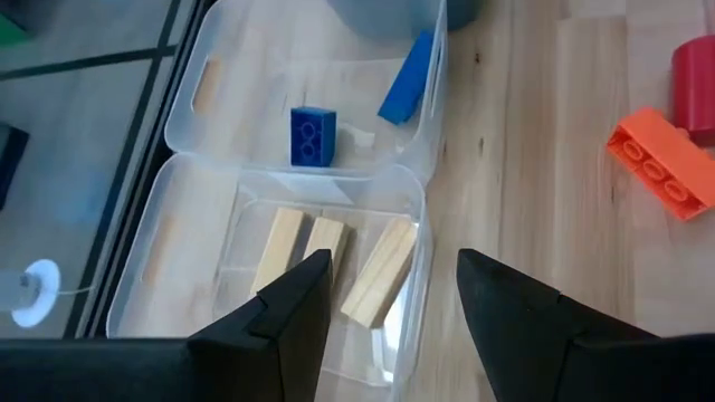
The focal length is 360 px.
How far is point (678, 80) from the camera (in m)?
0.220
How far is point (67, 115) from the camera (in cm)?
207.0
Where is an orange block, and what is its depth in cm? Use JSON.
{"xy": [651, 146], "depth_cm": 20.2}
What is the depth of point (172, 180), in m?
0.367
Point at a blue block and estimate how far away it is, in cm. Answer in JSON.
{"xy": [314, 122], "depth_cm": 28.6}
